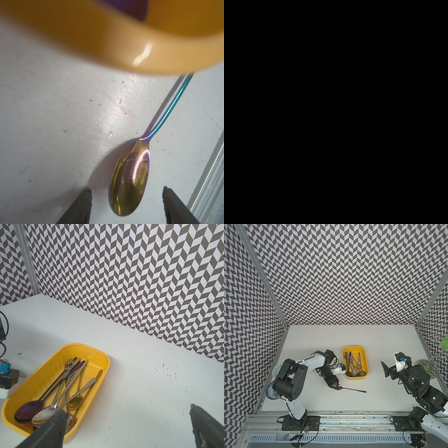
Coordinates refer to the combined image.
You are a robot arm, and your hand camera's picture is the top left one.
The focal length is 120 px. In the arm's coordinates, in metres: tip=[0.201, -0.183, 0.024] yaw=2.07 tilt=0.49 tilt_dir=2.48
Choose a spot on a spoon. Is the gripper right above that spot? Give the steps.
Spoon: at (131, 172)
Where the gripper would land: (121, 191)
Offset right in the picture: about 0.009 m
Offset up in the picture: about 0.012 m
Picture right, in the arm's axes = (cos(yaw), sin(yaw)) = (cos(2.07), sin(2.07)) = (-0.479, 0.878)
Picture up, in the arm's axes = (-sin(yaw), cos(yaw)) = (-0.878, -0.479)
Move = offset right * picture right + offset up * picture up = 0.009 * (-0.479, 0.878) + 0.012 * (-0.878, -0.479) = (-0.015, 0.002) m
Target = tip + move = (0.201, -0.183) + (-0.015, 0.002) = (0.186, -0.181) m
Length of the move = sqrt((-0.015)^2 + 0.002^2) = 0.015 m
Lined up (within 0.02 m)? 0.015 < 0.02, so yes
